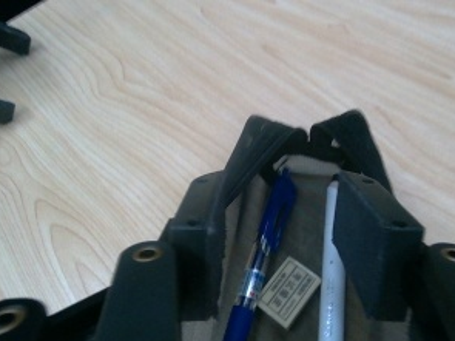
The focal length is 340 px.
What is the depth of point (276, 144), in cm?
16.5
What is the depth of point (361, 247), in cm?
8.7
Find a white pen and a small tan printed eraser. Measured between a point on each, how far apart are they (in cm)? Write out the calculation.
White pen: pixel (330, 293), depth ≈ 17.8 cm
Small tan printed eraser: pixel (290, 292), depth ≈ 18.0 cm
Offset in the image plane ≈ 2.1 cm
Depth offset = 18.0 - 17.8 = 0.2 cm
Total distance = √(offset in the image plane² + depth offset²) = √(2.1² + 0.2²) = 2.1 cm
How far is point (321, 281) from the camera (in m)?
0.182
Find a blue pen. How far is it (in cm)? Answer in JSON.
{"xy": [261, 255], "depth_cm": 19.1}
